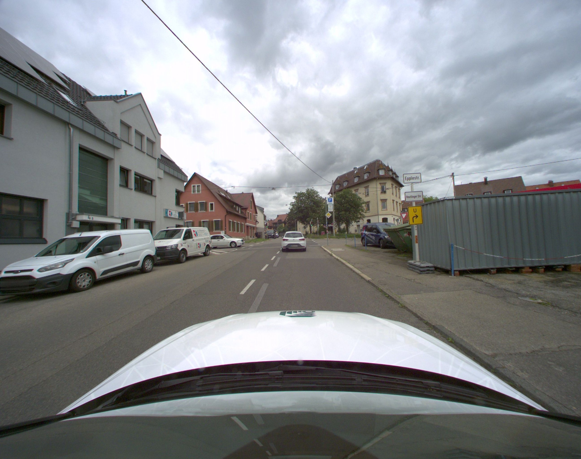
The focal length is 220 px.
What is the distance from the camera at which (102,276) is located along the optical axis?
691cm

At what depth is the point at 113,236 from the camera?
772 cm

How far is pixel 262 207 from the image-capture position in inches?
2494

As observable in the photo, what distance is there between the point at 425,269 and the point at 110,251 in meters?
10.0

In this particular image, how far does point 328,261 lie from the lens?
33.4 ft

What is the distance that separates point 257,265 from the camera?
9.56 metres

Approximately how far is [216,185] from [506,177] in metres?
66.1

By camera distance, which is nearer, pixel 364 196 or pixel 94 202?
pixel 94 202

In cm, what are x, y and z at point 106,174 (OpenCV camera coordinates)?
(-1061, -297, 1223)

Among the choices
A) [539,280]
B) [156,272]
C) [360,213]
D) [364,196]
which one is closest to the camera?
[539,280]

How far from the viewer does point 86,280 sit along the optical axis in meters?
6.42

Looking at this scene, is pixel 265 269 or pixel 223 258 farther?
pixel 223 258

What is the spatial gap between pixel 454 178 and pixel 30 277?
141 feet

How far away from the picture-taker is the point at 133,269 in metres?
8.21

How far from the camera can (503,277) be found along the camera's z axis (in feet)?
18.5

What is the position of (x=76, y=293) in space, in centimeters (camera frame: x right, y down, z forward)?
(-593, 176, 592)

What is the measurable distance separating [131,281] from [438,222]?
986cm

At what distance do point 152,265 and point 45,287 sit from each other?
370 centimetres

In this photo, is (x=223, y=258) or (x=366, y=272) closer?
(x=366, y=272)

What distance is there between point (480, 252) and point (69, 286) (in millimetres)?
11363

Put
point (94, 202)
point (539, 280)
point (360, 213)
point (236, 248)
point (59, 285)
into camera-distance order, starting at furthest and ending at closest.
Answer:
point (360, 213), point (236, 248), point (94, 202), point (59, 285), point (539, 280)

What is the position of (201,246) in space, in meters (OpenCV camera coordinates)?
(-5.86, 1.14, 13.74)

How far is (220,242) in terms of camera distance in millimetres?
21772
